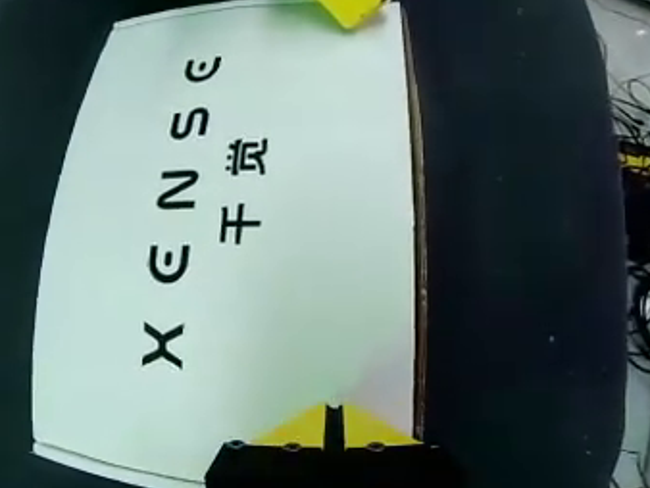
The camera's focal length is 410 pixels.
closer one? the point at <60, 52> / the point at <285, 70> The point at <285, 70>.
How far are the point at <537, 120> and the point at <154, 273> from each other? About 18.0 centimetres.
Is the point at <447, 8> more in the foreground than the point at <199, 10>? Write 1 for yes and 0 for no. 0
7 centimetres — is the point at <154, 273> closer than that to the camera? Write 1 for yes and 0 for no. 0
